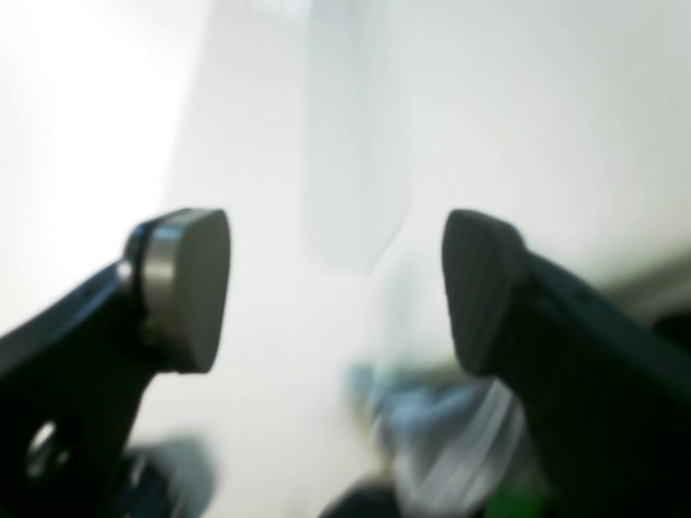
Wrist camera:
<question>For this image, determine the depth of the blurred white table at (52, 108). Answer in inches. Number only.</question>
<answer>11.8</answer>
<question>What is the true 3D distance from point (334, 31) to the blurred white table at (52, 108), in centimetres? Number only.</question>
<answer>32.0</answer>
